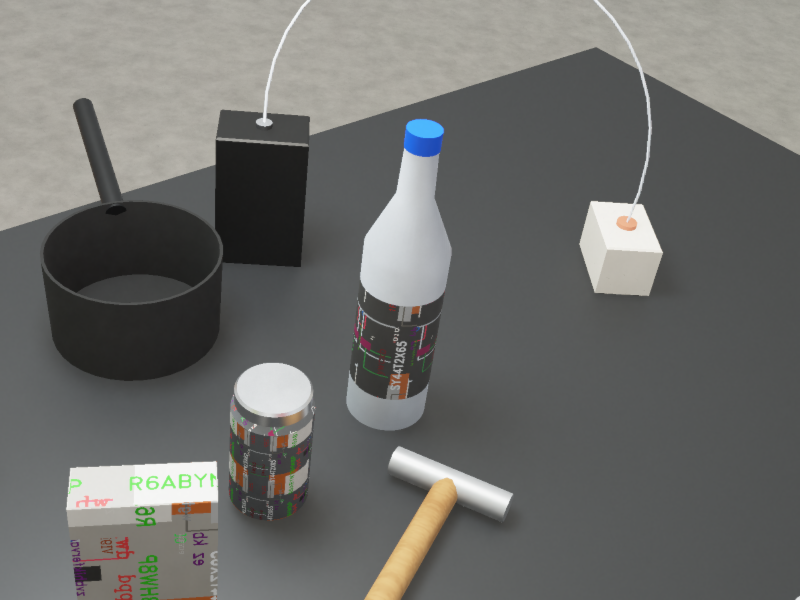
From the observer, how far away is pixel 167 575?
731 mm

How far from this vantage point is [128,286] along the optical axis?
1.12 metres

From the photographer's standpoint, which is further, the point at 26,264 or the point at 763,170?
the point at 763,170

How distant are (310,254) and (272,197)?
0.344ft

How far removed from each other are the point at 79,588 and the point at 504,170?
0.85m

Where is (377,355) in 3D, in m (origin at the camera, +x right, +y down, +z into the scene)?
(-0.020, 0.049, 0.946)

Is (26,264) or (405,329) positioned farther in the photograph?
(26,264)

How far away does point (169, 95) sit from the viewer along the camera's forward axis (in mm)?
2884

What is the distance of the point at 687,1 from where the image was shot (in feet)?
12.66

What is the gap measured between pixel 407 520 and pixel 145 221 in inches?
16.58

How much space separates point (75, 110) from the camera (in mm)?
1165

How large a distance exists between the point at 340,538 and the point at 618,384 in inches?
13.96

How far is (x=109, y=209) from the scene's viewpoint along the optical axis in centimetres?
107.4

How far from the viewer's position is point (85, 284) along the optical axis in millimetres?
1106

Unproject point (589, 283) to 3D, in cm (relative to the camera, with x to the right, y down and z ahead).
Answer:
(21.7, -1.9, 122.1)

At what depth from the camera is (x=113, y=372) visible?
1.00m

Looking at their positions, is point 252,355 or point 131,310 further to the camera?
point 252,355

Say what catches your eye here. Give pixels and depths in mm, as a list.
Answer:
- hammer [431, 515]: 892 mm
- bottle [401, 292]: 898 mm
